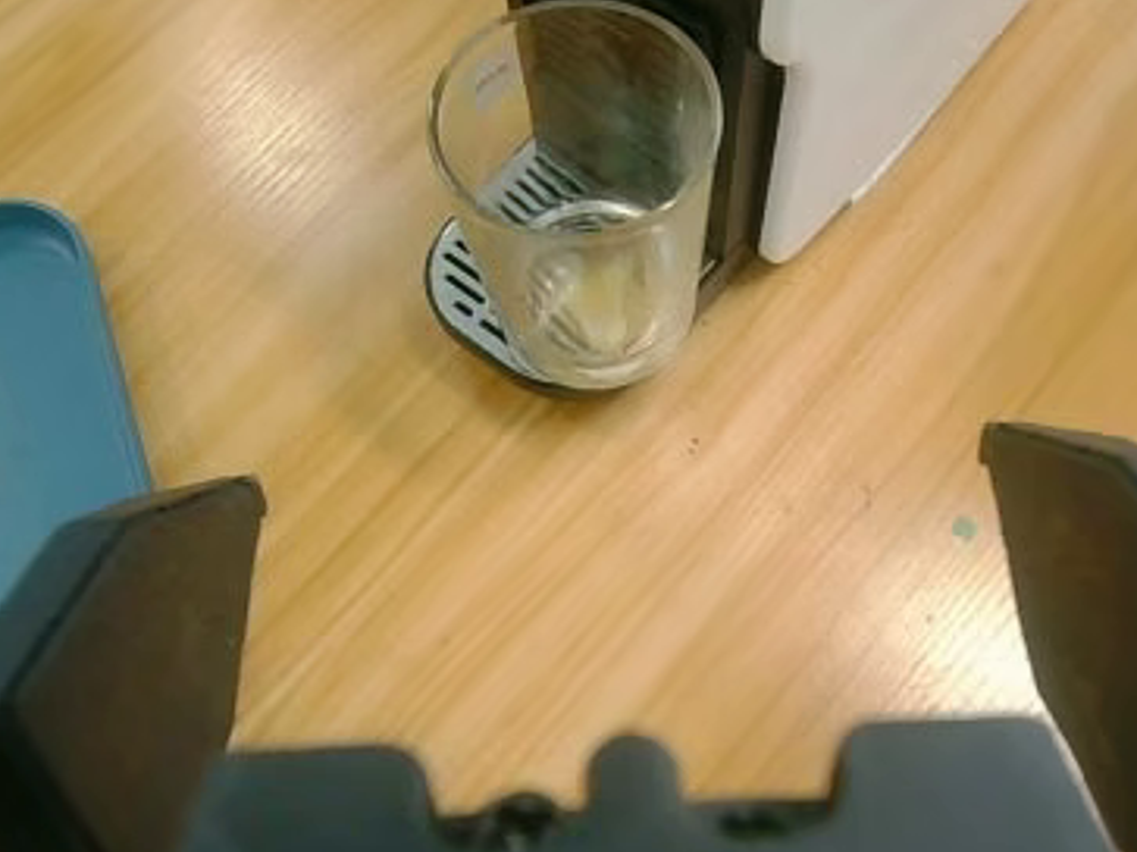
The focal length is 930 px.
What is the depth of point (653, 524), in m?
0.309
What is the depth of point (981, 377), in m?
0.322
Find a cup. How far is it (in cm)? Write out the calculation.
Location: (577, 108)
Opposite edges: (574, 1), (574, 386)
Size in pixels = 386 - 1 = 385 px
Physical size ~ 10.5 cm
Distance from the camera = focal length * physical size / size in pixels = 930 * 10.5 / 385 = 25.4 cm
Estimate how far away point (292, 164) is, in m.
0.359
